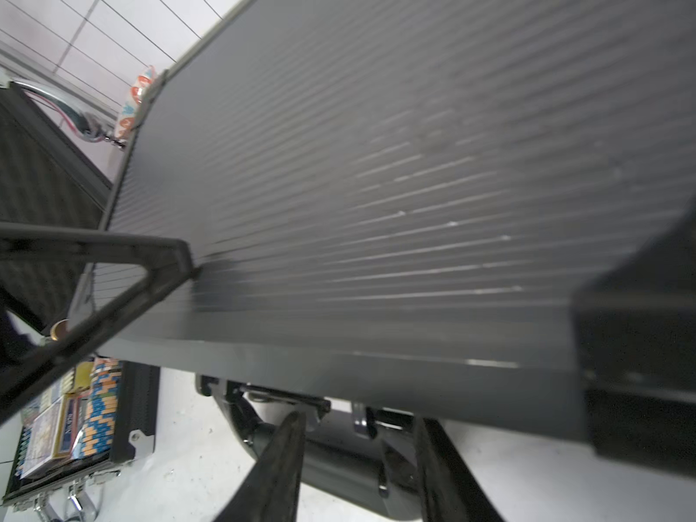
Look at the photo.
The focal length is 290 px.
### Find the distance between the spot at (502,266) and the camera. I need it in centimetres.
6.1 cm

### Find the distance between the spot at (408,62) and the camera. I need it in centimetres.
9.8 cm

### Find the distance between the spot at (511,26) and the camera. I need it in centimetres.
7.9 cm

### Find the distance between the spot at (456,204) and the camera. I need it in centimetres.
7.1 cm

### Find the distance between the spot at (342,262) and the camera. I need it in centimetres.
8.7 cm

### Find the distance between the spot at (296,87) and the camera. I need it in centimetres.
13.4 cm

